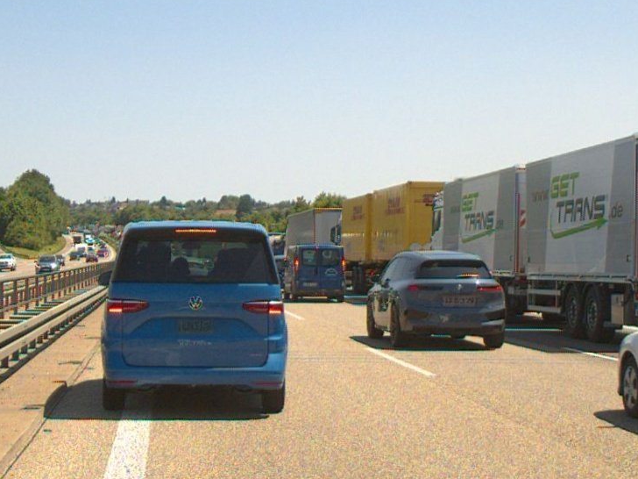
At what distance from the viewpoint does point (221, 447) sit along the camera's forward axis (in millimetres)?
11747

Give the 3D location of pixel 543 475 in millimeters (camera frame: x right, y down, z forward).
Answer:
(1634, 1640, 10484)

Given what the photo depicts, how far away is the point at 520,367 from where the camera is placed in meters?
20.9

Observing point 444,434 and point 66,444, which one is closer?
point 66,444

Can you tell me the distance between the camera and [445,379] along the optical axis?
18811 mm

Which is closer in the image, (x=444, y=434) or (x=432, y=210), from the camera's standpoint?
(x=444, y=434)

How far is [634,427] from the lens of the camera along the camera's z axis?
45.0 ft

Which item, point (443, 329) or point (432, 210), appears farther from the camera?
point (432, 210)

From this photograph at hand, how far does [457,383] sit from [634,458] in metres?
6.70

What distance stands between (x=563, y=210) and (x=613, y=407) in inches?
580

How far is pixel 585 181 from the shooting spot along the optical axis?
2843cm

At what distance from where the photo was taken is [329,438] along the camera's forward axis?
12.5 m

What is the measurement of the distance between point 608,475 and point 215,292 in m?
4.64

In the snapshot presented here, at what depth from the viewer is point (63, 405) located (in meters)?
14.7

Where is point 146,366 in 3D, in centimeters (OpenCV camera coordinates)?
(-167, 117, 1362)

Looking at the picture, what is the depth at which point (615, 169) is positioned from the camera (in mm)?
26564

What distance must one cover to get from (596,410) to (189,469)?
20.1 ft

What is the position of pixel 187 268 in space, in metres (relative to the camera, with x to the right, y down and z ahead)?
(-1.30, 0.27, 13.87)

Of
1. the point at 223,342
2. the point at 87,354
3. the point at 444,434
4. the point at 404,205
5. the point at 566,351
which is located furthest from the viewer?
the point at 404,205

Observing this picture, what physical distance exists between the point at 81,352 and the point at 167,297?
29.1 feet

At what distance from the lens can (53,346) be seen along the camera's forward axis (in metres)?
23.1

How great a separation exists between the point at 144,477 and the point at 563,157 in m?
21.1

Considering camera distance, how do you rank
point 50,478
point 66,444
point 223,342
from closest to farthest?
1. point 50,478
2. point 66,444
3. point 223,342
